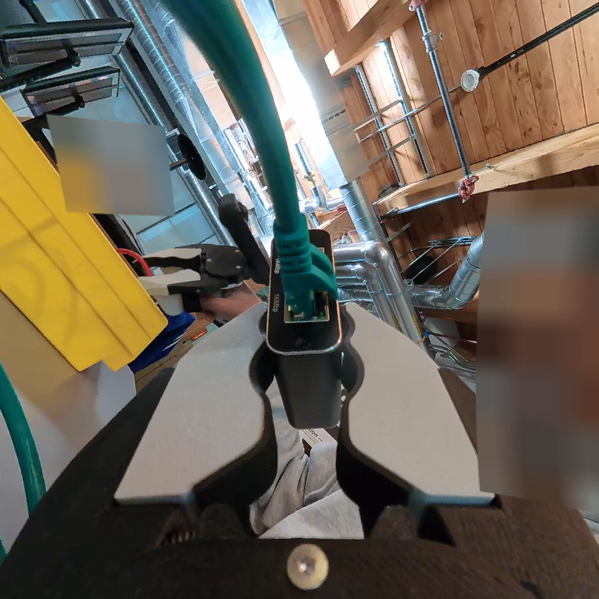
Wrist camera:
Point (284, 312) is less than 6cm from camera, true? No
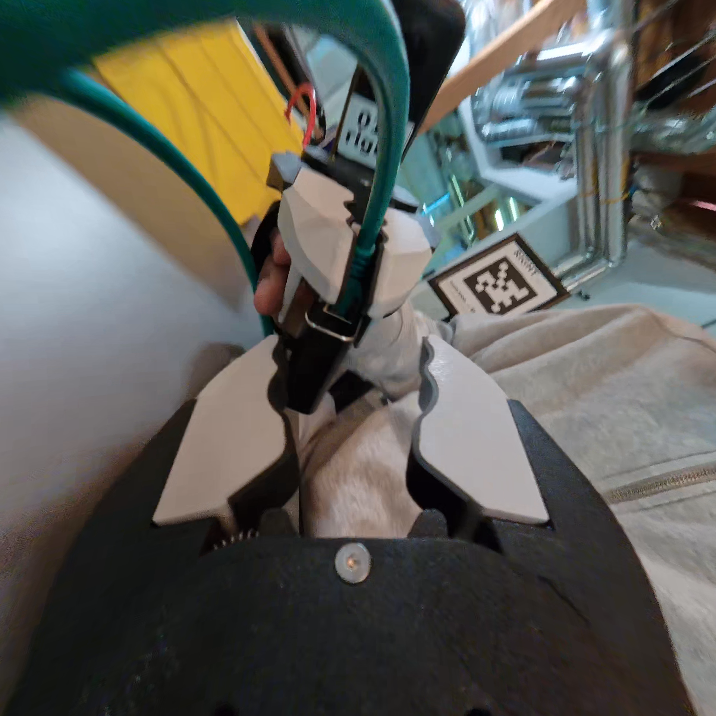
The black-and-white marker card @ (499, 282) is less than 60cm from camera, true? No
